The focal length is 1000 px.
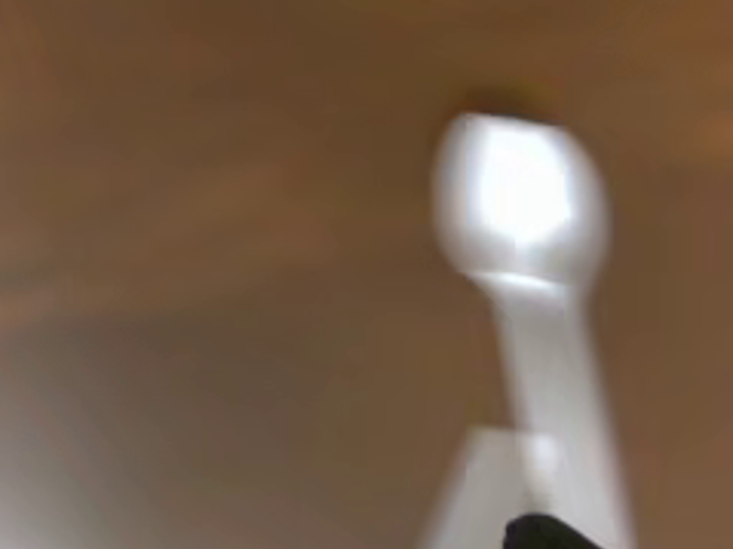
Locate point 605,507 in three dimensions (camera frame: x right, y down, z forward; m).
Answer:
(0.087, 0.087, 0.403)

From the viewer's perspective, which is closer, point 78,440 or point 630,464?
point 78,440

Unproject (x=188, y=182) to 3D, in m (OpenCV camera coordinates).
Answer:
(-0.063, -0.032, 0.347)

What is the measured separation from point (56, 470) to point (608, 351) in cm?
20.9

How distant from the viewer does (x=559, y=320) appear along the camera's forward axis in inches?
15.41

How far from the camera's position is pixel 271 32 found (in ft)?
1.15

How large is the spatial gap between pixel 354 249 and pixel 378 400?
5.6 centimetres

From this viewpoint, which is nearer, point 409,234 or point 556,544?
point 556,544

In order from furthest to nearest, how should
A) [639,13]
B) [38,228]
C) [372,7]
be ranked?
[639,13] > [372,7] > [38,228]

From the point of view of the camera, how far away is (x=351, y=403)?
371 mm

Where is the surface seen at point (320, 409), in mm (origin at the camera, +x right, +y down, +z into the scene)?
(-18, 49, 368)

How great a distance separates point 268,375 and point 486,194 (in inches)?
4.06

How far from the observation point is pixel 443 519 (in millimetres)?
385

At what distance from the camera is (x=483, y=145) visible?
0.38 meters

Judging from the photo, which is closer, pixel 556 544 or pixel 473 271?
pixel 556 544

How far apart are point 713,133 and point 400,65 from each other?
123 millimetres

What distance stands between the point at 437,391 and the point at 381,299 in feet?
0.13

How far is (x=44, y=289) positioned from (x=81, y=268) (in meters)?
0.01

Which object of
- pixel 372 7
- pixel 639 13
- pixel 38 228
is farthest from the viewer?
pixel 639 13

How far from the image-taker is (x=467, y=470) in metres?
0.39

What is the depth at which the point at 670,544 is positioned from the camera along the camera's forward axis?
1.352ft

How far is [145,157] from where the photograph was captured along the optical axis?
1.120ft

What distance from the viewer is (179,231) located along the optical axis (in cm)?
34.7
